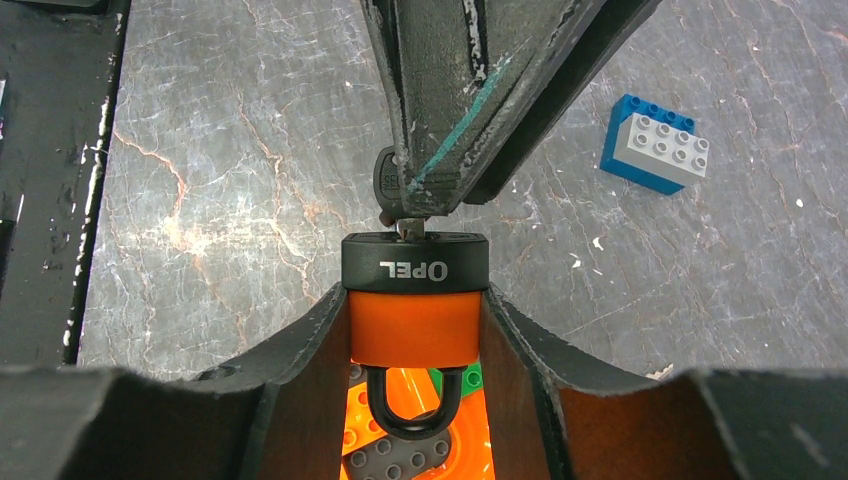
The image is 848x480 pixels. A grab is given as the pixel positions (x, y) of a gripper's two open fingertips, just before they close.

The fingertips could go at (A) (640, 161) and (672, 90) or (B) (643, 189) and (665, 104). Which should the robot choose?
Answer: B

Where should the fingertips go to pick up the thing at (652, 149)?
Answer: [[627, 181], [660, 104]]

